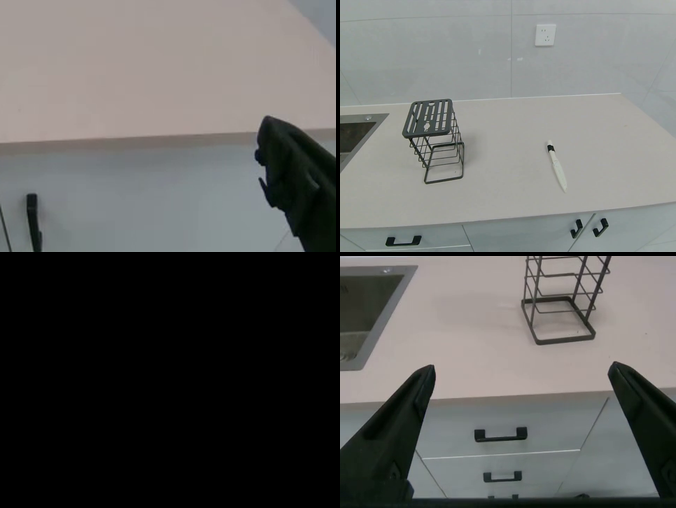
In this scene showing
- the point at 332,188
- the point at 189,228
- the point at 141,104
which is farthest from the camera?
the point at 189,228

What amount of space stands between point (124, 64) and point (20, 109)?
14.0 cm

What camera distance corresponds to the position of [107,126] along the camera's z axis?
1.293 feet

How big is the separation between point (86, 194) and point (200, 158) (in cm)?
13.4

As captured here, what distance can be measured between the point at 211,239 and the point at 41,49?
343mm

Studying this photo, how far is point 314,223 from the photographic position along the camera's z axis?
0.104 m

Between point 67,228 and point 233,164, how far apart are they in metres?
0.219

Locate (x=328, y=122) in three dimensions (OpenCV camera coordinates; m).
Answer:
(0.157, -0.003, 0.443)

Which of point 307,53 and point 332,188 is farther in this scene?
point 307,53

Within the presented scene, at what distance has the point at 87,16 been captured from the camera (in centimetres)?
54.0

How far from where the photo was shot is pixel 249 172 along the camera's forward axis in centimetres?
47.0

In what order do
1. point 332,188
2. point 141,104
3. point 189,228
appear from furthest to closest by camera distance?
1. point 189,228
2. point 141,104
3. point 332,188

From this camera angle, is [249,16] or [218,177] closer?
[218,177]

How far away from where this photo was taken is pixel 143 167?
434mm

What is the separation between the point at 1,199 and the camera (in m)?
0.429

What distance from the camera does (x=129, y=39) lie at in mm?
514

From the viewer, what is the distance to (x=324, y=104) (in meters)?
0.466

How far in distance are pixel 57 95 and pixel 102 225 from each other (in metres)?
0.186

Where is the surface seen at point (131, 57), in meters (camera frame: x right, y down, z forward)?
(-0.046, -0.083, 0.485)

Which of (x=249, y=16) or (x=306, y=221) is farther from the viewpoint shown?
(x=249, y=16)

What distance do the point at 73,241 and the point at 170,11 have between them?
0.349 m

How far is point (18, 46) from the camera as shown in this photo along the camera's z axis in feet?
1.531

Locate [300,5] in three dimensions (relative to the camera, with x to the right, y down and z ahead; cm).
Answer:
(32.9, -31.1, 112.6)
